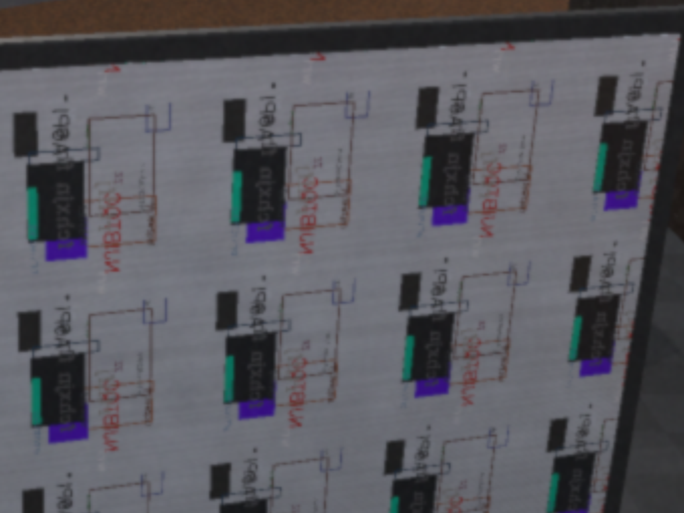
Does the camera see the spot at pixel (387, 419) at a greater distance than the spot at pixel (676, 266)? nope
What is the true 3D distance from the spot at pixel (471, 445) to the spot at pixel (650, 379) in mm? Just the number. 636
What's the additional depth of the spot at pixel (604, 361) compared with the spot at pixel (192, 119) in mm? Just the number. 113
